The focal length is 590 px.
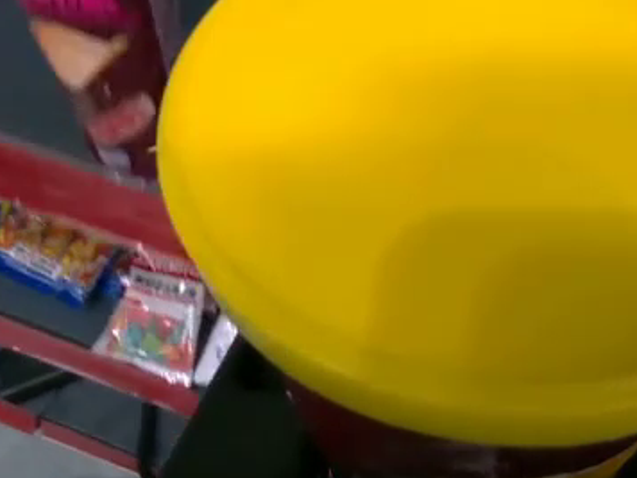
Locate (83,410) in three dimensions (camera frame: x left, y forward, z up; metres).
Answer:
(0.413, 1.111, -0.305)

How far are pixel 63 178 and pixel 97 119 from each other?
8.5cm

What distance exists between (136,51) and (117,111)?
0.037 m

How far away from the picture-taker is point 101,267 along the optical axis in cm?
77.2

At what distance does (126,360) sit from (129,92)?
1.679 feet

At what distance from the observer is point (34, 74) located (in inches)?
16.17

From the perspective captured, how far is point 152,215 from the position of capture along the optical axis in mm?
354

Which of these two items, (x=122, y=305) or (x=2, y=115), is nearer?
(x=2, y=115)

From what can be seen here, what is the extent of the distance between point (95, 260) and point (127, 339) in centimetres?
11.2

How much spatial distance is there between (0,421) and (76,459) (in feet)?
0.502

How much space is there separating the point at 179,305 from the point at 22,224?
24.4 centimetres

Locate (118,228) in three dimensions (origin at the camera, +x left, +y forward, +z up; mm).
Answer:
(117, 370, 6)

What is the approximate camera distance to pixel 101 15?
0.249 m

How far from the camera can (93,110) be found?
0.294 meters

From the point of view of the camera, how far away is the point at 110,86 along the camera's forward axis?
0.280 metres

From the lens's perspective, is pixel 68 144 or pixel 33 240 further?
pixel 33 240

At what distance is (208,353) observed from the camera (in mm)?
721

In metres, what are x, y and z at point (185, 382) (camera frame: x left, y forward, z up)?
(0.153, 0.713, -0.167)

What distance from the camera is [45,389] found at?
1120 mm

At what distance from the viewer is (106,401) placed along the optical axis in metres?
1.117

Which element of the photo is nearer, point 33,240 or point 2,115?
point 2,115
